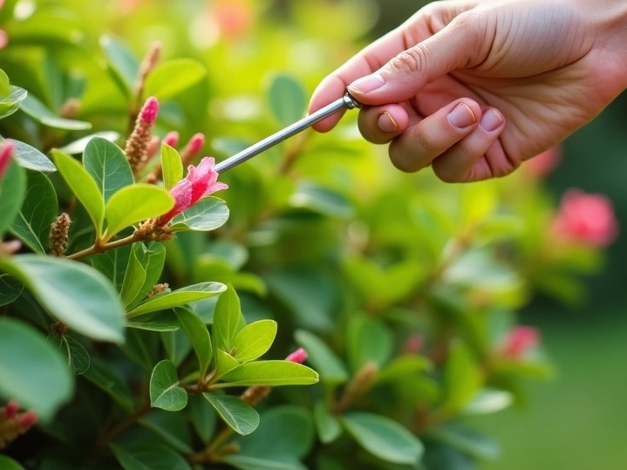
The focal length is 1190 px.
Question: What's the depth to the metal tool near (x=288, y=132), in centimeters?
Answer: about 65.6 centimeters

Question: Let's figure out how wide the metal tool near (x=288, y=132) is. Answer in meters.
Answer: about 0.006 meters

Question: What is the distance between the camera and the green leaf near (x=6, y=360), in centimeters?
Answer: about 44.7 centimeters

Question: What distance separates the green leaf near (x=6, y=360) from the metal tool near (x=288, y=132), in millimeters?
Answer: about 245 millimeters

